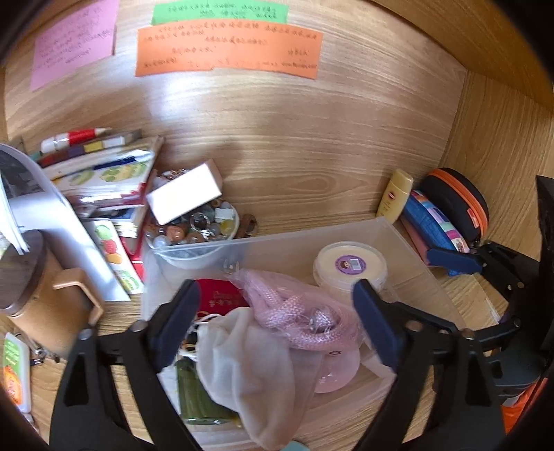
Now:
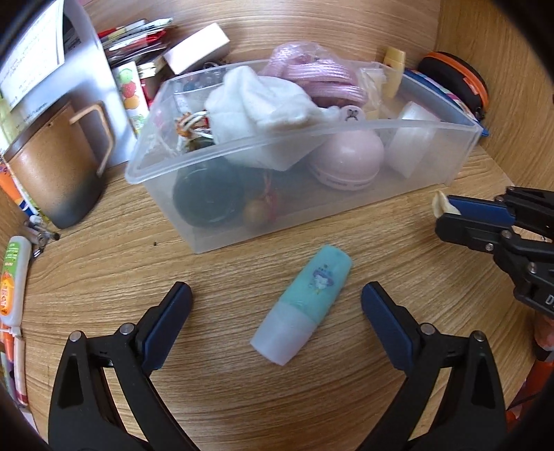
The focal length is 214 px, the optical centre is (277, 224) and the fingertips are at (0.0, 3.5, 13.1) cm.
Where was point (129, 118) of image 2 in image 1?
[113, 271]
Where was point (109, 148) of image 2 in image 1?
[98, 311]
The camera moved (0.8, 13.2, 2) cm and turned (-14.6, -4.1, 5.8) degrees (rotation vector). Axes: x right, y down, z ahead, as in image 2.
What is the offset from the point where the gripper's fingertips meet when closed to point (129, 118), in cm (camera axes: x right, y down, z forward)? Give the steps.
In image 1: (113, 271)
Lens distortion: too large to triangulate
Depth by eye ≈ 16.8 cm
Right of the camera ≈ -16.0 cm
Down from the camera ≈ -11.5 cm
From the fingertips = (right, down, depth) - fingertips = (-16.0, -11.5, 16.8) - (0.0, 3.5, 13.1) = (-16.0, -15.0, 3.7) cm
Between the fingers? no
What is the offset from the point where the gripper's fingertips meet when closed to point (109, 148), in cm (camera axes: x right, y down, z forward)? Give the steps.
In image 1: (98, 311)
Lens distortion: too large to triangulate
Depth by eye ≈ 14.6 cm
Right of the camera ≈ -16.0 cm
Down from the camera ≈ -7.2 cm
From the fingertips = (right, down, depth) - fingertips = (-16.0, -7.2, 14.6) - (0.0, 3.5, 13.1) = (-16.0, -10.7, 1.5) cm
Between the fingers? no
